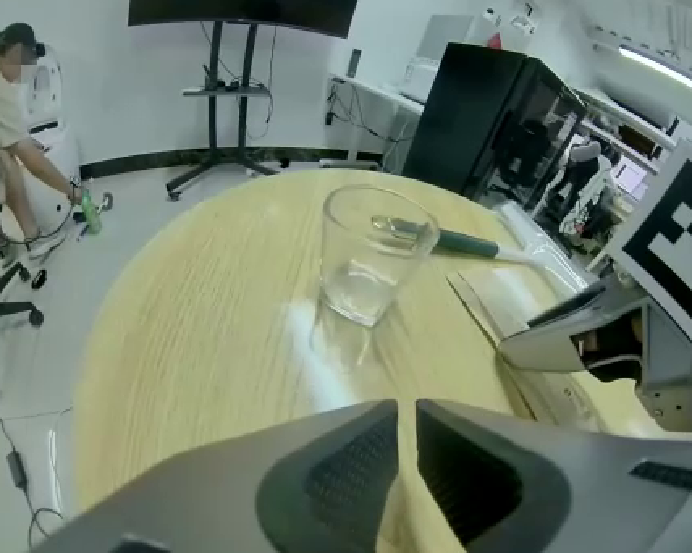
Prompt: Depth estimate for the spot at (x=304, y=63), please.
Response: 7.9 feet.

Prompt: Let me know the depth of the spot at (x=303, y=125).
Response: 9.7 feet.

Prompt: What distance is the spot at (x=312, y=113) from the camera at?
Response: 9.5 feet.

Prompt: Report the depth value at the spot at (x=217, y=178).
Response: 8.5 feet.

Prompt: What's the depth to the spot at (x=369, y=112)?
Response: 9.9 feet.

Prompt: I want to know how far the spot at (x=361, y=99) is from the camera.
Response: 9.4 feet.

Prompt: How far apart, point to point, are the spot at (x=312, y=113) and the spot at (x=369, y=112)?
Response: 2.5 feet.

